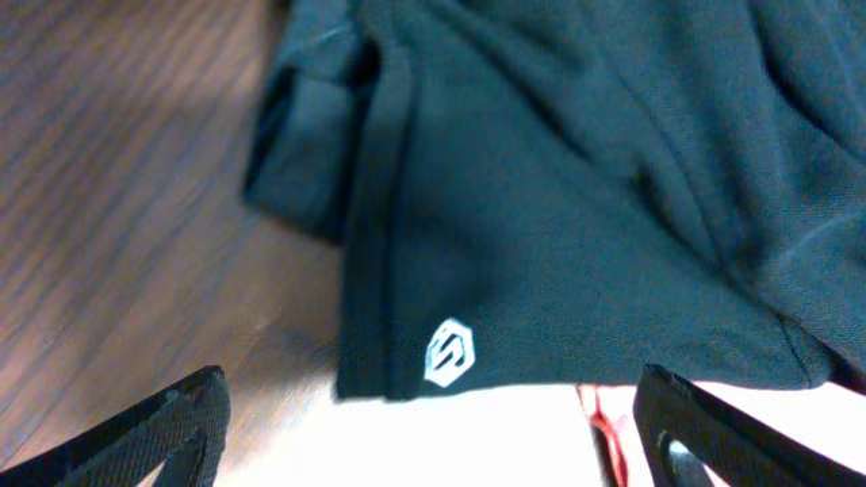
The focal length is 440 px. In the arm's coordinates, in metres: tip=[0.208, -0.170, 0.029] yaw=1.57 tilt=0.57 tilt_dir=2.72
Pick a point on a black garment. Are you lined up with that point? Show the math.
Black garment: pixel (575, 164)
Spot straight below the gripper: (397, 369)
Error right in the image: about 0.056 m
Error up in the image: about 0.064 m
Image right, in the arm's axes = (cos(yaw), sin(yaw)) = (cos(1.57), sin(1.57)) = (0.001, 1.000)
Image up, in the arm's axes = (-sin(yaw), cos(yaw)) = (-1.000, 0.001)
Move = error right * image right + error up * image up = 0.056 * (0.001, 1.000) + 0.064 * (-1.000, 0.001) = (-0.064, 0.056) m
Target = tip + move = (0.208, -0.170) + (-0.064, 0.056) = (0.144, -0.114) m
Length of the move = sqrt((-0.064)^2 + 0.056^2) = 0.085 m
Lined up (within 0.02 m)? 0.085 >= 0.02, so no
